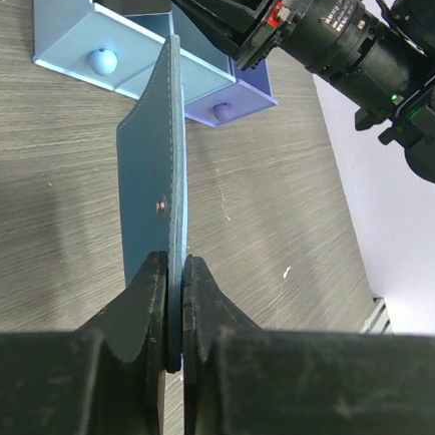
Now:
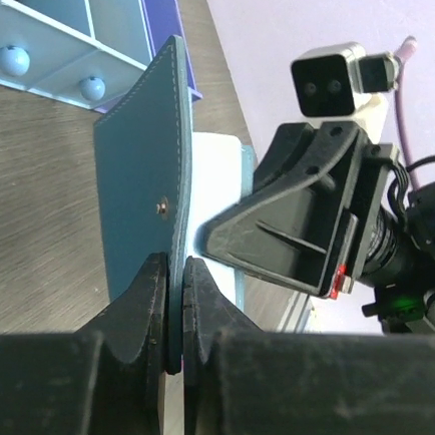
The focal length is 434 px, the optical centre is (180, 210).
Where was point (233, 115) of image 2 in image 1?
[315, 129]
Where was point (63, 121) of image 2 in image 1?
hidden
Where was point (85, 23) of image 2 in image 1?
[167, 30]
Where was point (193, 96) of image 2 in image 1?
[268, 102]
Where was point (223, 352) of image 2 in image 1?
on the gripper
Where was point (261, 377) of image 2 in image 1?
on the gripper
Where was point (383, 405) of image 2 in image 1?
on the gripper
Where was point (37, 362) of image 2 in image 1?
on the gripper
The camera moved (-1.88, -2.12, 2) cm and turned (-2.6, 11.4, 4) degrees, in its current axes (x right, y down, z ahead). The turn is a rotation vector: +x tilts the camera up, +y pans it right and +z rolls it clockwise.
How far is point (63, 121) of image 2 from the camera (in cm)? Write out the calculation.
In image 1: hidden, so can't triangulate
Depth ≈ 34.8 cm
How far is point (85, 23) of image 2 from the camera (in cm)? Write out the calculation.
In image 1: (167, 30)
Lens distortion: small
Without the rotation = (167, 30) rotated by (2.6, -11.4, -4) degrees = (64, 5)
Parallax in x = 64 - 85 = -21 px
Pixels from centre = 64 - 180 = -116 px
Depth = (focal length × move right - pixels from centre × move ahead) / parallax = (434 × (-1.88) - (-116) × 2) / (-21) = (-815.92 - (-232)) / (-21) = -583.92 / (-21) = 27.8 cm
